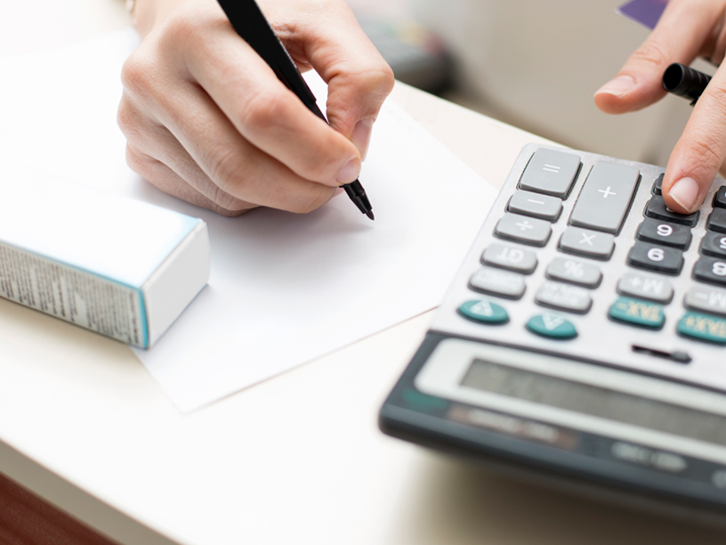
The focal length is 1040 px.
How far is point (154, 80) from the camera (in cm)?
32.3
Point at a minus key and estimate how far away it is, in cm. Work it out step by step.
Location: (536, 206)
Edges: (509, 200), (560, 209)
Size in pixels = √((560 − 509)² + (209 − 200)²) = 52 px
Real size ≈ 1.5 cm
Depth = focal length × real size / size in pixels = 1040 × 1.5 / 52 = 30.0 cm
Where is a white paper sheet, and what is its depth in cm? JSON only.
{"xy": [257, 248], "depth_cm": 32.5}
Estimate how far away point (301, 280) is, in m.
0.315
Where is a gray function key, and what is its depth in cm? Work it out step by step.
Location: (605, 197)
Edges: (586, 227), (625, 166)
Size in pixels = √((625 − 586)² + (227 − 166)²) = 72 px
Real size ≈ 2.2 cm
Depth = focal length × real size / size in pixels = 1040 × 2.2 / 72 = 31.8 cm
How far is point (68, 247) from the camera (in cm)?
28.3
